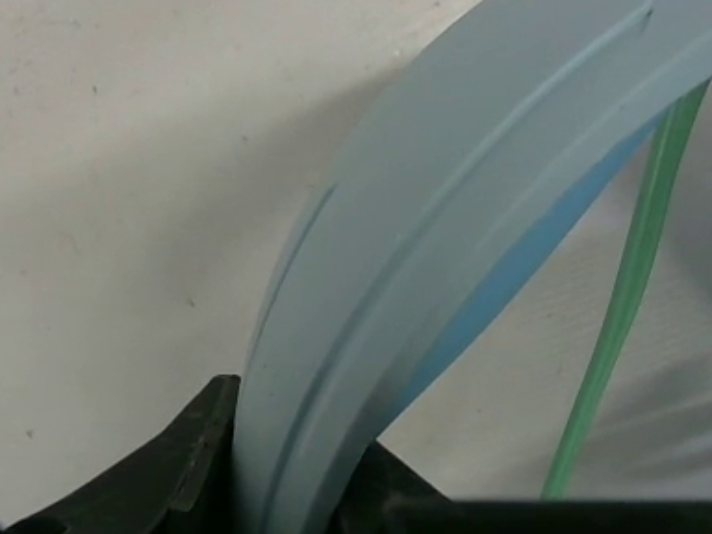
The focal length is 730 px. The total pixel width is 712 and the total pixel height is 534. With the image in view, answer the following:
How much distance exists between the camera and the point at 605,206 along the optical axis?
23.9cm

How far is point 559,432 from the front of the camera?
0.256m

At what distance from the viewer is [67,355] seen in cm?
26.1

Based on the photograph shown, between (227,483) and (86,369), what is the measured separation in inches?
7.16

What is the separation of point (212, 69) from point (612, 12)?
174 millimetres

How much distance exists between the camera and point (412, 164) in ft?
0.283

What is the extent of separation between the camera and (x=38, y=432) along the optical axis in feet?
0.881

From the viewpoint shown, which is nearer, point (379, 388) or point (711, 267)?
point (379, 388)

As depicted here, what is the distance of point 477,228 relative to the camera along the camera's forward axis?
3.02 inches

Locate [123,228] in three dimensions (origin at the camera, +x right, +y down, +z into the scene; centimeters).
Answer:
(-8.1, -1.3, 24.9)

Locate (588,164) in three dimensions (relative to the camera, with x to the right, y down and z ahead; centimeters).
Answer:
(2.3, -1.0, 7.6)

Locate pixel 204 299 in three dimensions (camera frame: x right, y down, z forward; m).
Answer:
(-0.054, 0.012, 0.253)

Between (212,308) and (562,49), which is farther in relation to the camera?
(212,308)

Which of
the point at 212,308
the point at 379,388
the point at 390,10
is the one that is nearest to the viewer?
the point at 379,388

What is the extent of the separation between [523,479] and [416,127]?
0.660 ft

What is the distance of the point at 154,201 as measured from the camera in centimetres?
24.6

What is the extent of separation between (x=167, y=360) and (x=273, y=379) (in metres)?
0.178

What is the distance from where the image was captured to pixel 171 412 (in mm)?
263

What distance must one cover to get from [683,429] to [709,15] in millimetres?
206

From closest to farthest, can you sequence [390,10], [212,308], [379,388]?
1. [379,388]
2. [390,10]
3. [212,308]

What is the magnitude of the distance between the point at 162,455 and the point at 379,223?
4.4 centimetres

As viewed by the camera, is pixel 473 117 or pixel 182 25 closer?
pixel 473 117

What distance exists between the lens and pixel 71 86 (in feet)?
0.787
